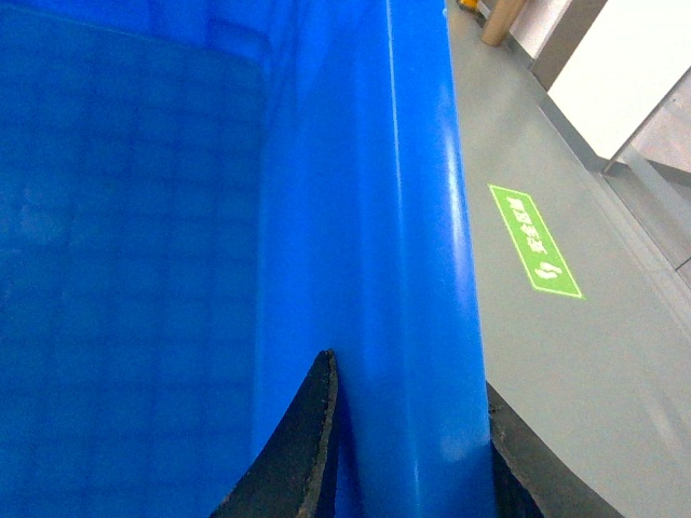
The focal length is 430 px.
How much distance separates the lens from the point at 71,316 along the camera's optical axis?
0.629 ft

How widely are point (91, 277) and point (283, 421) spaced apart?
166mm

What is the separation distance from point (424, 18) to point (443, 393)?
0.243 feet

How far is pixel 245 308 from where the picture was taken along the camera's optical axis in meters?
0.214

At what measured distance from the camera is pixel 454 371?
71mm

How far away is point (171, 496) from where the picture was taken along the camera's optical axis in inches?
7.29

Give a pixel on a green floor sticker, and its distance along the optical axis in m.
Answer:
(533, 241), 1.829 m

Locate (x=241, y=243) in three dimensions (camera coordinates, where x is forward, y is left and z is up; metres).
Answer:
(0.223, 0.058, 0.012)

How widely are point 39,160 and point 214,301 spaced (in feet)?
0.353

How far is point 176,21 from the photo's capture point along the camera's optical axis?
0.755 ft

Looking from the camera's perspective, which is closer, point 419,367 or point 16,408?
point 419,367

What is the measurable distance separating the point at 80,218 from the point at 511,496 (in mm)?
215

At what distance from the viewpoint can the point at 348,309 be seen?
90 mm

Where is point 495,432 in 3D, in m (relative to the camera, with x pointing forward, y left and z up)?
(0.071, -0.023, -0.027)

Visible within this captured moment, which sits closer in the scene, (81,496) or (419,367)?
(419,367)

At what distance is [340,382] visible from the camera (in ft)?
0.284

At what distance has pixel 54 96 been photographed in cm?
21.5

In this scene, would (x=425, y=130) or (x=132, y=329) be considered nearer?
(x=425, y=130)
